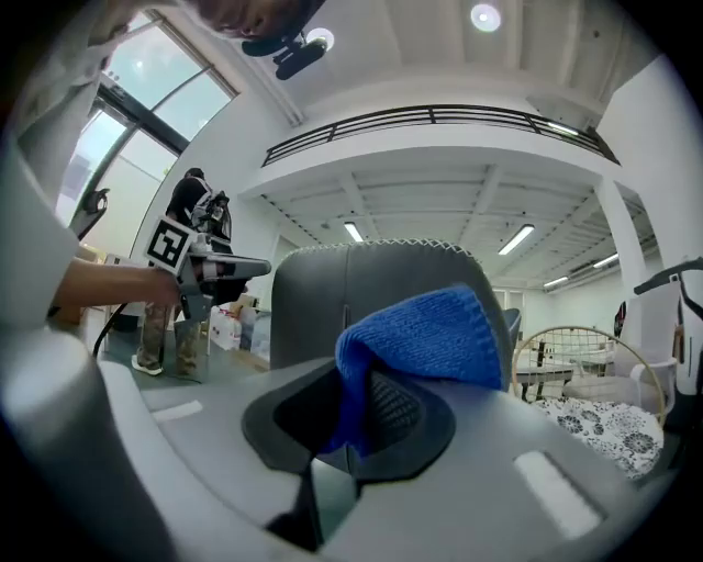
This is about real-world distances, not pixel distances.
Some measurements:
<question>need distance pixel (377, 267) to pixel (282, 136)</question>
<answer>4587 mm</answer>
<question>How far is pixel (354, 304) from pixel (353, 285)?</question>
<answer>23 mm</answer>
<question>pixel (328, 193) vs pixel (294, 330), which is further away</question>
<answer>pixel (328, 193)</answer>
